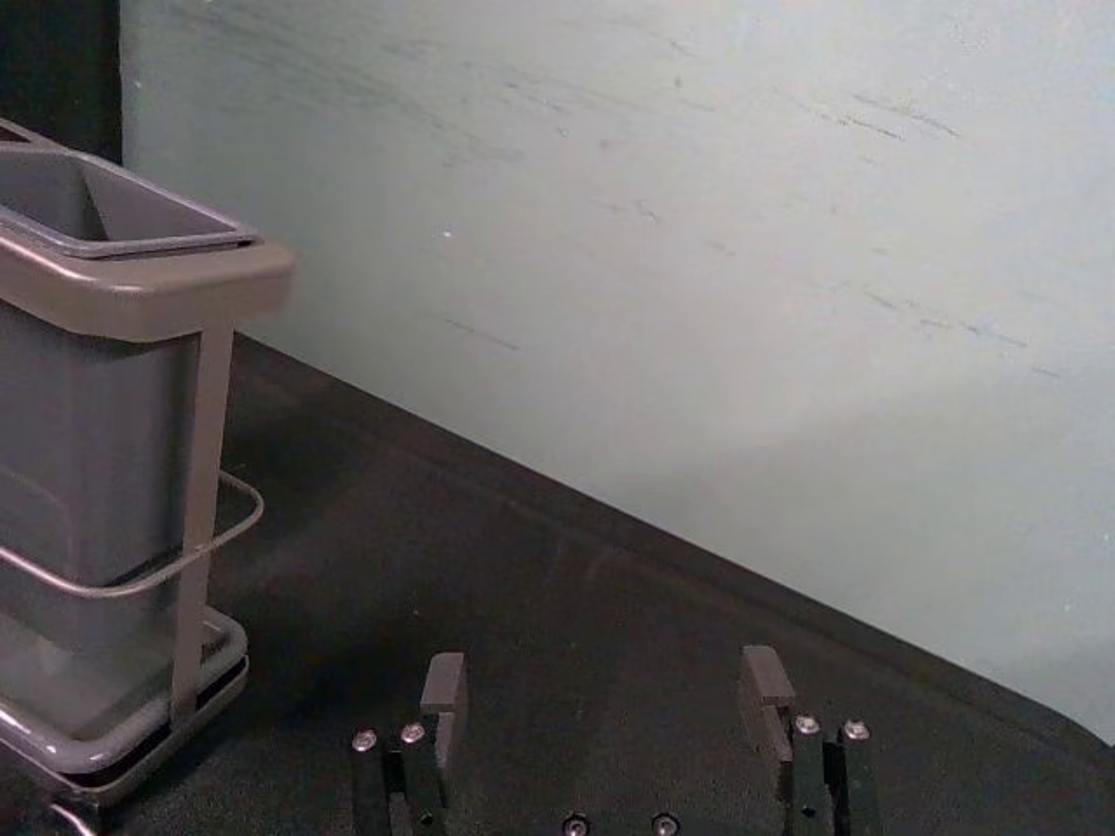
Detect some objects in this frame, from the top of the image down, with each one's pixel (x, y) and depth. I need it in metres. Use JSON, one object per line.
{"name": "gray plastic bin", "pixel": [110, 279], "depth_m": 0.126}
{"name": "beige metal rolling cart", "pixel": [122, 296], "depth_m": 0.126}

